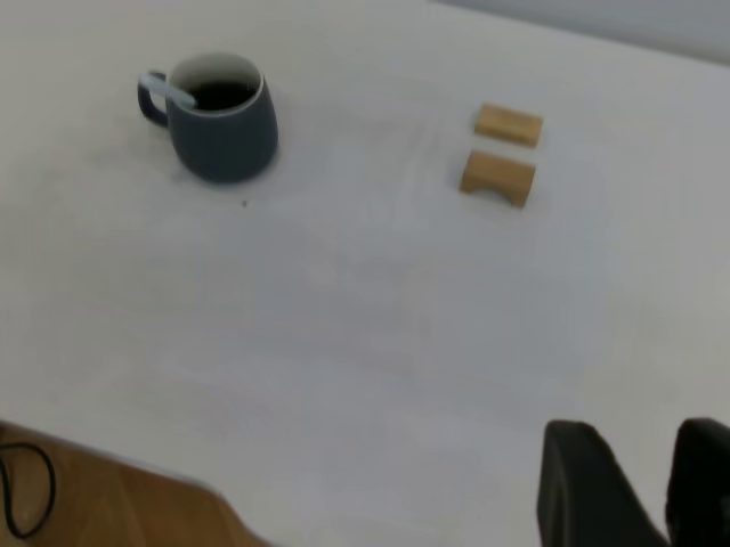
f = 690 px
<question>Locate a flat block and estimate the distance from the camera (millimetres).</question>
<answer>(509,123), 670 mm</answer>
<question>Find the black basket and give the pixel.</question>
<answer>I don't see the black basket anywhere in the frame.</answer>
<question>Before I do anything, I need to know how wide the cup is. Give it in millimetres.</question>
<answer>about 91 mm</answer>
